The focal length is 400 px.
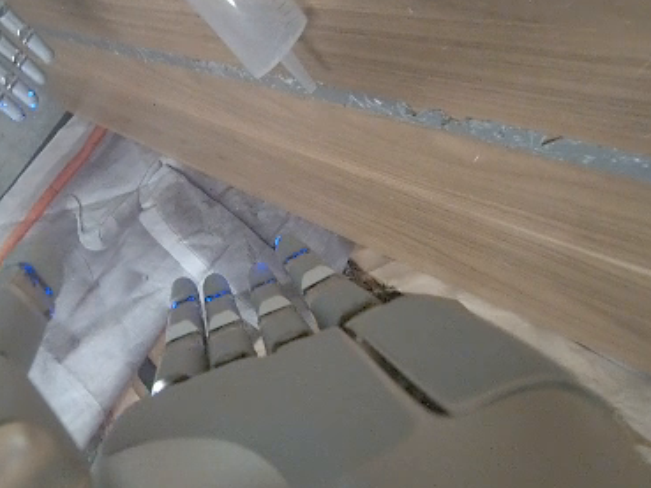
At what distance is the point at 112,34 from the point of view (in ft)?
1.408

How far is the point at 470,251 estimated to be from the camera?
43.8 centimetres

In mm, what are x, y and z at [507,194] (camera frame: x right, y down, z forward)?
(127, -33, 341)

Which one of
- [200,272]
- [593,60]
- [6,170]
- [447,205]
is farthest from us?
[6,170]

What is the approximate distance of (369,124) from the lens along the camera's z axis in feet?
1.141

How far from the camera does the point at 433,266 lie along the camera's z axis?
51.2cm

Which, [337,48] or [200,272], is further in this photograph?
[200,272]

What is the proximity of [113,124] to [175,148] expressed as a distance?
0.202m

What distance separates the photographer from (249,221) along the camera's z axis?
0.623 meters

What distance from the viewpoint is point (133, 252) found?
62.9 centimetres

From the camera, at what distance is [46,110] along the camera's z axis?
32.23 inches

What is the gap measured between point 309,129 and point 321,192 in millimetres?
110

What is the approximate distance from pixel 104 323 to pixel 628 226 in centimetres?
63.2

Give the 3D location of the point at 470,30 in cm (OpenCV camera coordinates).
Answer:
(7.2, -10.4, 24.2)

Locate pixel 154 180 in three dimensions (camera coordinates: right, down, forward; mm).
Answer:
(-320, -112, 694)

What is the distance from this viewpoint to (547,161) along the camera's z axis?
29.6 cm

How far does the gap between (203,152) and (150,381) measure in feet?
1.088

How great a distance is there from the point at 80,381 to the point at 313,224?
0.445 m

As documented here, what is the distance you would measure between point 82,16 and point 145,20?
0.446 feet

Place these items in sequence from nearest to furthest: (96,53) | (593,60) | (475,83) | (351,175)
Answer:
(593,60), (475,83), (351,175), (96,53)

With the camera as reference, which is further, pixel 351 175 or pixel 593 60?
pixel 351 175

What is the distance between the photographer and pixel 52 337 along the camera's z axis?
1.941ft
